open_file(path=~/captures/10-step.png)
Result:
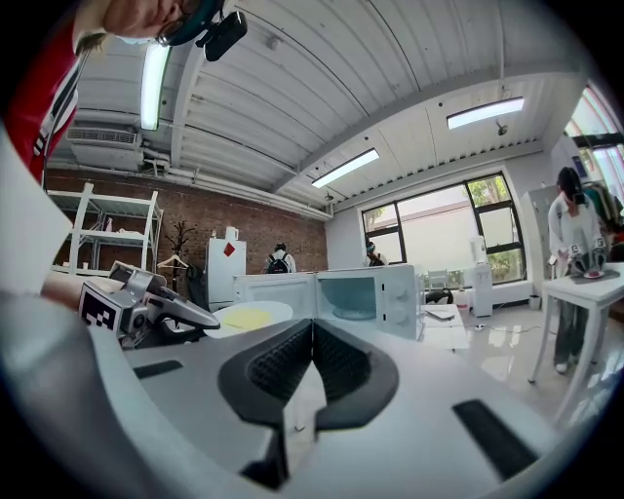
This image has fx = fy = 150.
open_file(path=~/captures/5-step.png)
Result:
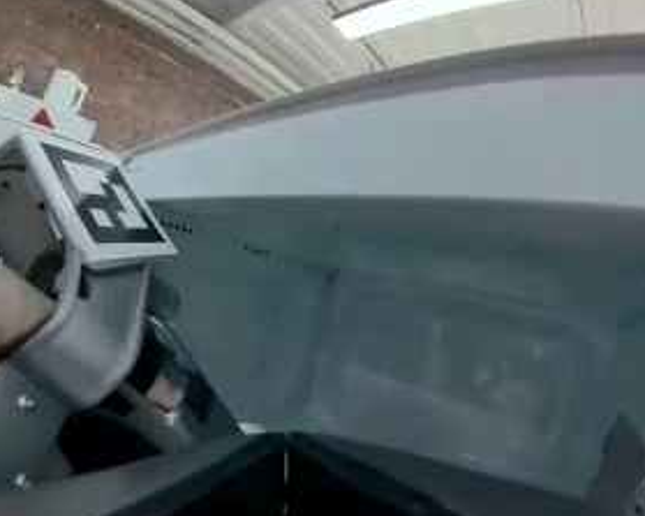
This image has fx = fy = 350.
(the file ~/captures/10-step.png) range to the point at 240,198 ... 2.49 meters.
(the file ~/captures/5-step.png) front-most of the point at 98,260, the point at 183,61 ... The point at 98,260.
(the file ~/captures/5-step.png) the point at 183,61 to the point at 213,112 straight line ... 0.43 meters.
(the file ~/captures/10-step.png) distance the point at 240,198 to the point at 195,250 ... 1.22 meters.
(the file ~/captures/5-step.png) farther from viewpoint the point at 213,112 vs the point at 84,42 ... The point at 213,112.
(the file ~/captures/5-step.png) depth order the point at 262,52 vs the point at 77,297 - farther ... The point at 262,52.
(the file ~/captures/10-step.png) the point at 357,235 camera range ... 3.32 meters.
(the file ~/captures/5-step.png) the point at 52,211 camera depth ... 0.10 meters.
